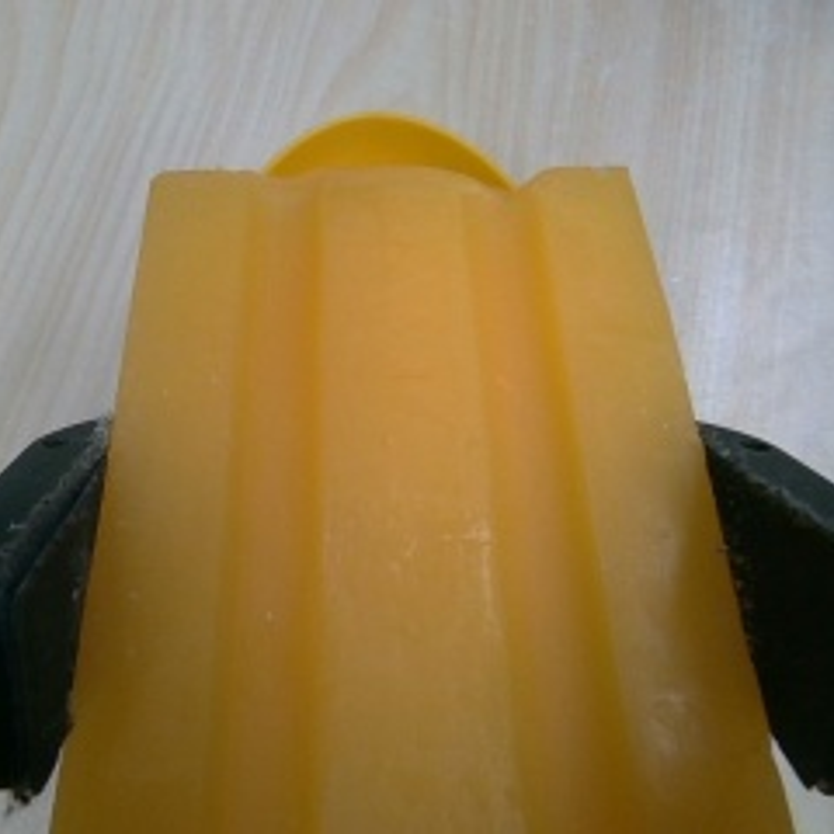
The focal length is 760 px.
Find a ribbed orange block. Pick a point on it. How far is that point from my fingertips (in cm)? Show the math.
Where the fingertips would meet: pixel (391, 467), depth ≈ 11.4 cm
Ribbed orange block: pixel (411, 634), depth ≈ 7.5 cm
Ahead = object depth - fingertip depth = 7.5 - 11.4 = -3.9 cm
Right of the fingertips ≈ -0.1 cm
Down from the fingertips ≈ 1.4 cm
Total distance = sqrt(ahead^2 + right^2 + down^2) = sqrt((-3.9)^2 + (-0.1)^2 + 1.4^2) = 4.1 cm
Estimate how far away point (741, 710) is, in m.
0.072
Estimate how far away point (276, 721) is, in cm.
7.2
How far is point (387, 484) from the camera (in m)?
0.081
